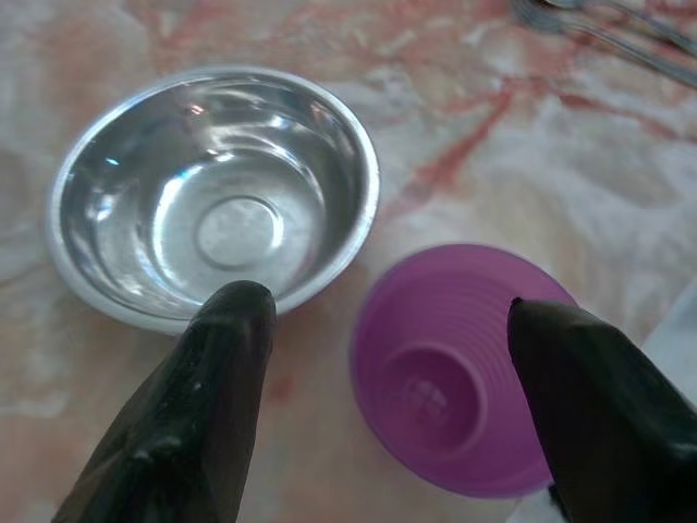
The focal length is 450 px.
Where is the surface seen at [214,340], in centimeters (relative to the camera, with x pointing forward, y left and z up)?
(7.2, 2.2, -1.3)

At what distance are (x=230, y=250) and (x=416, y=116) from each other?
152mm

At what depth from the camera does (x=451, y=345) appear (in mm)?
214

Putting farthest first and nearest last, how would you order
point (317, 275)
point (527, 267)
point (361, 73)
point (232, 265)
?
point (361, 73) → point (232, 265) → point (317, 275) → point (527, 267)

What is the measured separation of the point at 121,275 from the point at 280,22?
0.24m

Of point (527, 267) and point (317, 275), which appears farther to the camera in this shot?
point (317, 275)

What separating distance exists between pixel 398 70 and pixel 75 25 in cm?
24.9

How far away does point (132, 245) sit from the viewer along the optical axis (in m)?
0.22

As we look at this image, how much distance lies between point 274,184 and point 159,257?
0.07m

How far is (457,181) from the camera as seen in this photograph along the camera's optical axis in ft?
0.88

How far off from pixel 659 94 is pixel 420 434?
289 mm

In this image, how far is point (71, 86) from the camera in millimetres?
304

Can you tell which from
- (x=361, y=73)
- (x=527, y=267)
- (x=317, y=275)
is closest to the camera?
(x=527, y=267)

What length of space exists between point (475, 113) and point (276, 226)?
0.513ft

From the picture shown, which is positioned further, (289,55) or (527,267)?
(289,55)

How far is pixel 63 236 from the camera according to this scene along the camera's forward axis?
7.52 inches

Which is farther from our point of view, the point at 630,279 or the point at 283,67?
the point at 283,67

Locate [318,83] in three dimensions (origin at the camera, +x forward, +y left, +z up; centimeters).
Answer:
(30.6, 2.1, 12.5)

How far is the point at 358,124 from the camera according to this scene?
0.22 m

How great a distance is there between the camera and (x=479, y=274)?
0.15 meters

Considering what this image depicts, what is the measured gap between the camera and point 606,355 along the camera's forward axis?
2.70 inches

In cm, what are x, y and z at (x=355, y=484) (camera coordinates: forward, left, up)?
(19.3, -0.3, -9.8)

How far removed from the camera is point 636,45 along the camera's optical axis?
32.6 cm
